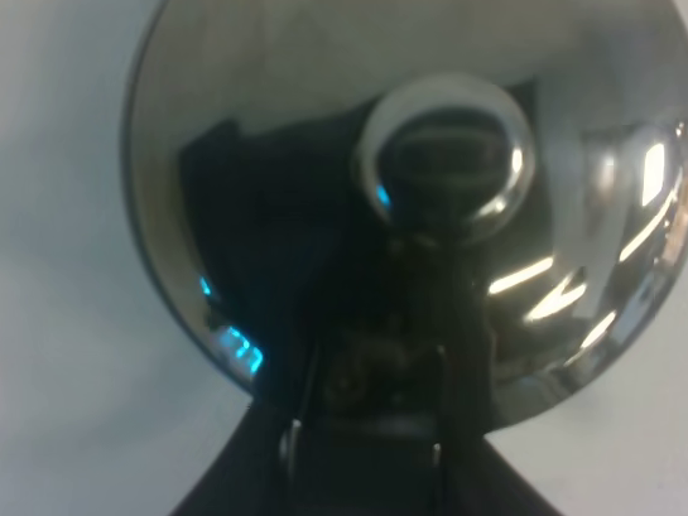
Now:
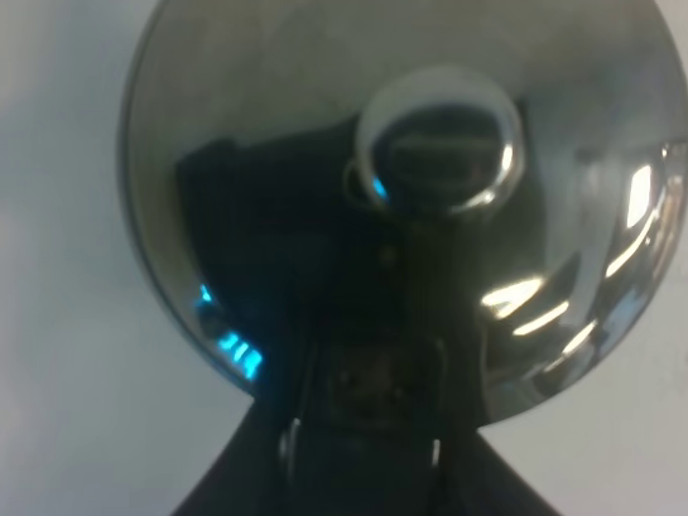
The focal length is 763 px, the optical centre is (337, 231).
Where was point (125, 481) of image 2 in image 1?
[97, 493]
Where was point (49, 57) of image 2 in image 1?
out of view
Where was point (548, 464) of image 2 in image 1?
[591, 470]
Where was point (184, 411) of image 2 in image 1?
[163, 412]
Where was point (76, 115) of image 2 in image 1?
[26, 66]
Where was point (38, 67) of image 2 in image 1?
out of view
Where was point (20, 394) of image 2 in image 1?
out of view
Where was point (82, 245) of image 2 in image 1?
[39, 220]
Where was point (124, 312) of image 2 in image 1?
[89, 298]
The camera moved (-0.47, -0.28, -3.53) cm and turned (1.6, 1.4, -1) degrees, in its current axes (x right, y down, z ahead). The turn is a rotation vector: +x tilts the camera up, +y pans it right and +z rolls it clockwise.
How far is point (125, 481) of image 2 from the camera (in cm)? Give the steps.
Match in image 1: (97, 493)
Lens distortion: small
Without the rotation = (97, 493) rotated by (-1.6, -1.4, 1) degrees = (69, 515)
Shift in x = 69 − 125 = -56 px
Pixels from centre = 69 − 337 = -268 px
Depth = (focal length × move right − pixels from centre × move ahead) / shift = (763 × (-0.47) − (-268) × (-3.53)) / (-56) = (-358.61 − 946.04) / (-56) = -1304.65 / (-56) = 23.3 cm
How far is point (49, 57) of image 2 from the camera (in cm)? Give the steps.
Match in image 1: out of view, so can't triangulate
Depth by eye ≈ 22.5 cm
